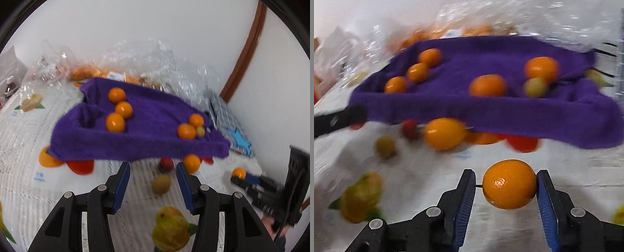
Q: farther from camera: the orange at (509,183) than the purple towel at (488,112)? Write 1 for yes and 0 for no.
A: 0
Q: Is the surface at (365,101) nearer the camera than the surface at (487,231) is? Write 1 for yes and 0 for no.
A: 0
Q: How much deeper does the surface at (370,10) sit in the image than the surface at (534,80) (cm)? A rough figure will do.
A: 35 cm
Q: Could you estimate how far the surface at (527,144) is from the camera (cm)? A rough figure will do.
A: 19 cm
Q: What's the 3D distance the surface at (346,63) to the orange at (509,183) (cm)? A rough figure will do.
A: 49 cm
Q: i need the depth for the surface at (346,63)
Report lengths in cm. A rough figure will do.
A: 41 cm
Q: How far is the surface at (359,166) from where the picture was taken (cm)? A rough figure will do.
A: 21 cm
